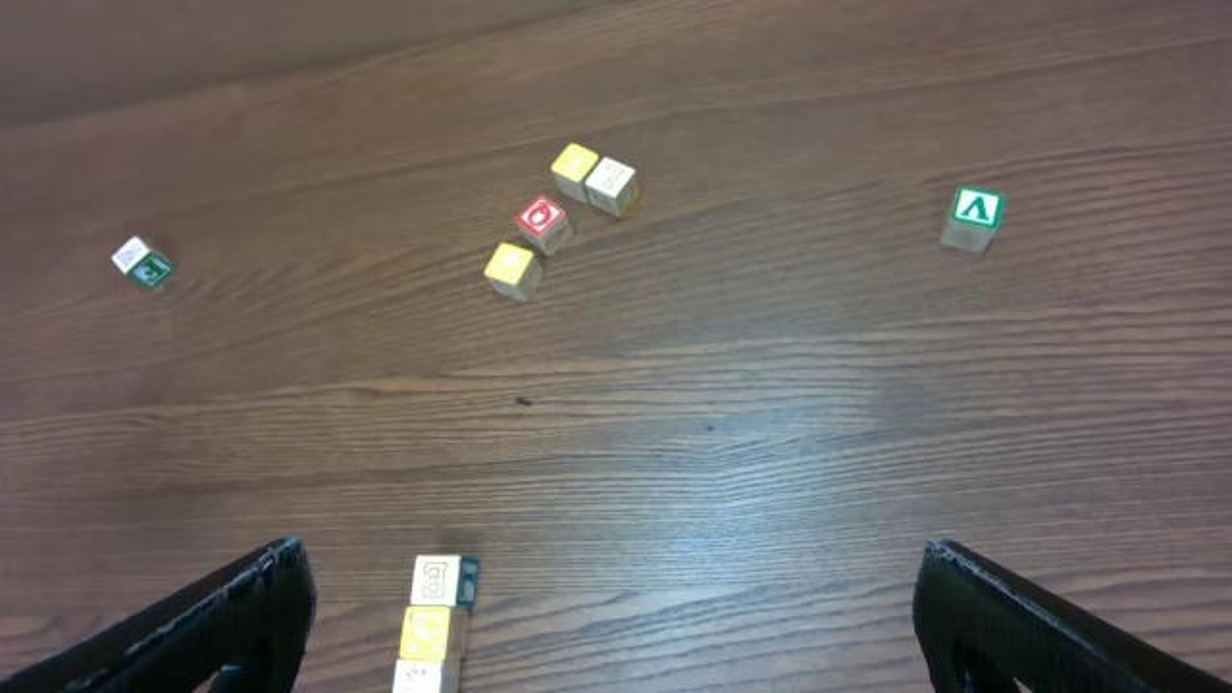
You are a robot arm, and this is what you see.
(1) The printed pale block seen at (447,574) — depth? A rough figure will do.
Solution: 0.39 metres.
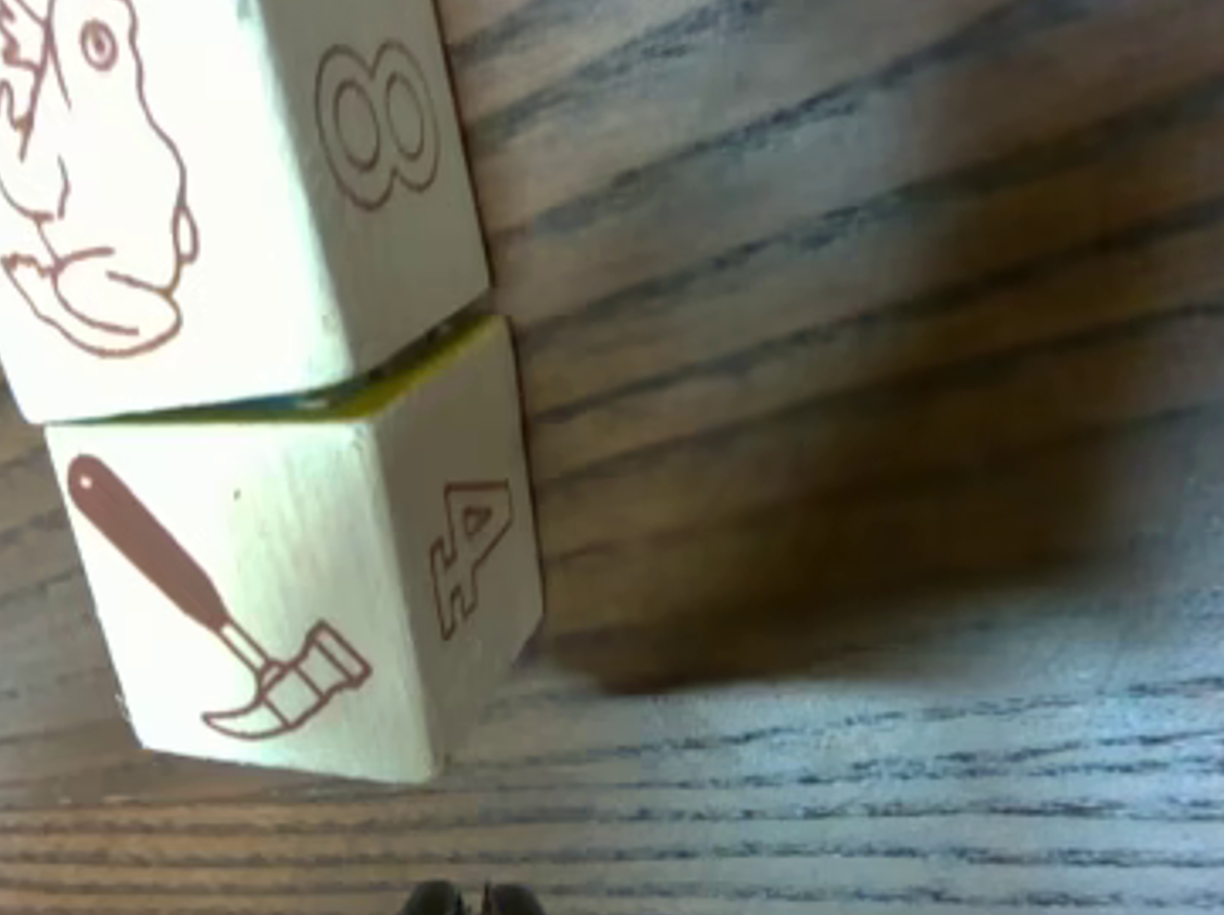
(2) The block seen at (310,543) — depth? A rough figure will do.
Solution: 0.08 metres.
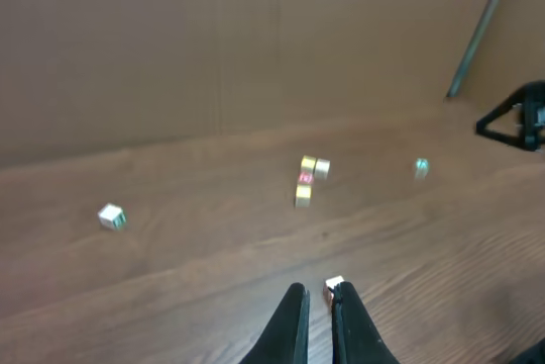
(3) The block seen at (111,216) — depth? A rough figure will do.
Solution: 0.59 metres.
